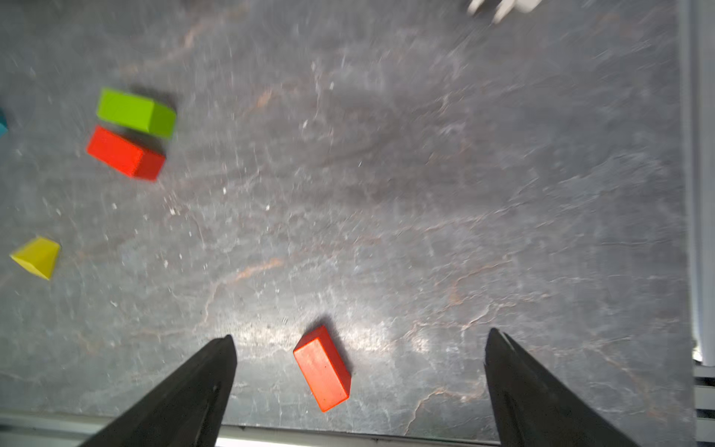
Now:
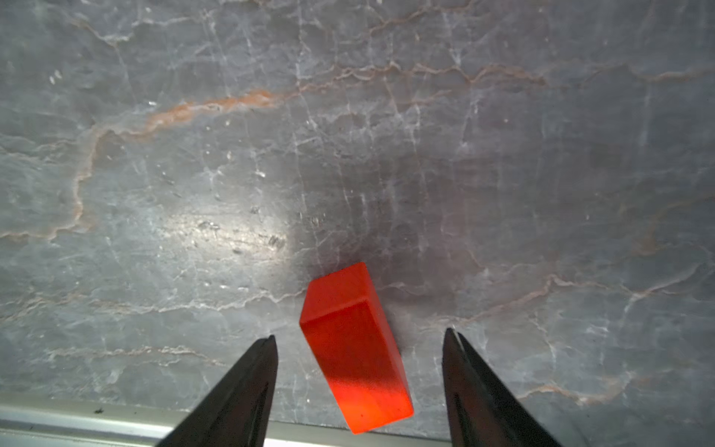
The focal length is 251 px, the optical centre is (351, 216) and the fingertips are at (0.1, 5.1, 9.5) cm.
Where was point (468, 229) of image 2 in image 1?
[368, 302]
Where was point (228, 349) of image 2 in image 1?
[265, 381]
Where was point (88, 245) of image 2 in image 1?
[208, 332]
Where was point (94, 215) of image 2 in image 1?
[212, 318]
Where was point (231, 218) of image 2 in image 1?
[266, 311]
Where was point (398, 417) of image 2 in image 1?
[341, 399]
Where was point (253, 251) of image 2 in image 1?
[275, 326]
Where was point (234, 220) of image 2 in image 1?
[267, 312]
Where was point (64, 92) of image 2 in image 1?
[208, 270]
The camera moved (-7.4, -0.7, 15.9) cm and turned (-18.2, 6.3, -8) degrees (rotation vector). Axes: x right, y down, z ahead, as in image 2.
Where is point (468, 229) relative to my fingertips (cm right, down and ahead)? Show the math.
Same point in image 1: (368, 302)
Lens distortion: small
Corrected for the turn = (368, 302) rotated by (18.2, -6.3, 8) degrees = (334, 219)
Parallax in x = 334 - 468 = -134 px
Pixels from centre = 334 - 351 = -17 px
Depth = (focal length · move right - pixels from centre · move ahead) / parallax = (251 · (-7.4) - (-17) · 15.9) / (-134) = (-1857.4 - (-270.3)) / (-134) = -1587.1 / (-134) = 11.8 cm
Right of the camera = (x - centre x) · depth / focal length = (468 - 351) · 11.8 / 251 = 5.5 cm
Down from the camera = (y - centre y) · depth / focal length = (229 - 216) · 11.8 / 251 = 0.6 cm
Offset = (right, down, depth) - fingertips = (5.5, 0.6, 11.8) - (0.1, 5.1, 9.5) = (5.4, -4.5, 2.3) cm
Between the fingers? no
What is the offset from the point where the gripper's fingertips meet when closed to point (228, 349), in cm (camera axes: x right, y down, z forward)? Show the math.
Same point in image 1: (265, 381)
Lens distortion: small, but non-square pixels can throw off triangulation
Depth by eye ≈ 13.4 cm
Right of the camera ≈ -6.6 cm
Down from the camera ≈ 6.7 cm
Offset = (right, down, depth) - fingertips = (-6.6, 6.7, 13.4) - (0.1, 5.1, 9.5) = (-6.7, 1.6, 3.9) cm
Between the fingers? no
